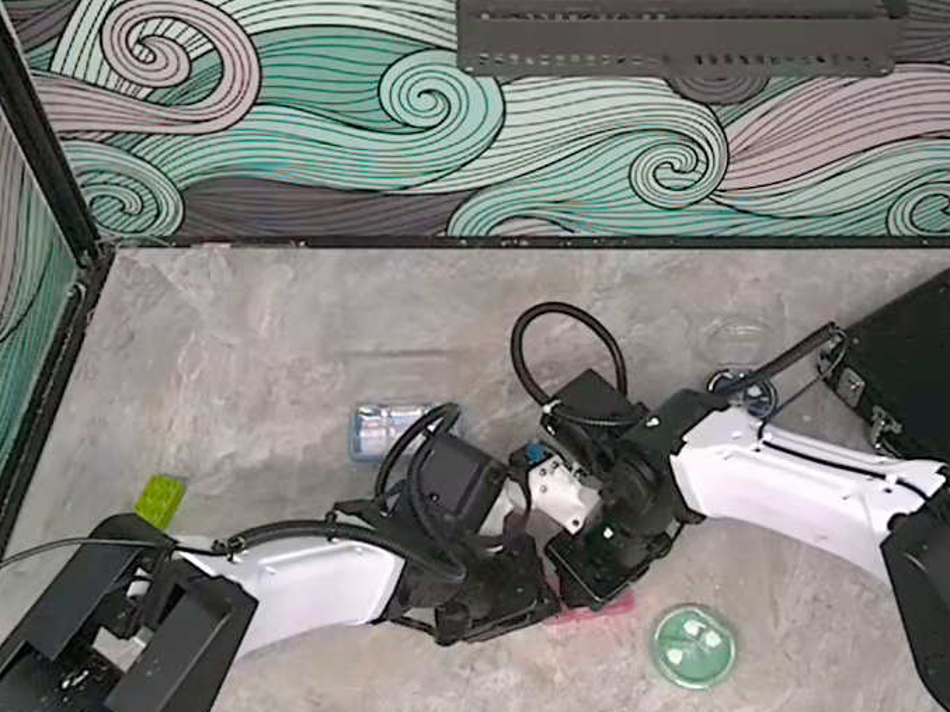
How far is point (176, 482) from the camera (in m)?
1.005
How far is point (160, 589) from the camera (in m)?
0.523
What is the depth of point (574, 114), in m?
1.145
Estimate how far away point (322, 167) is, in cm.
123.8
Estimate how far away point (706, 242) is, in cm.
125.7
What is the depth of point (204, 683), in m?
0.483
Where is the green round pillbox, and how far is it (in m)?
(695, 648), 0.899 m
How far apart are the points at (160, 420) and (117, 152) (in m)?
0.335
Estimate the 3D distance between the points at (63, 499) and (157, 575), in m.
0.560
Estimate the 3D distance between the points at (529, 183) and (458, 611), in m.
0.566
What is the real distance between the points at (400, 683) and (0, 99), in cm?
73.9
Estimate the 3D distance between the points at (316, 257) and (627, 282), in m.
0.377
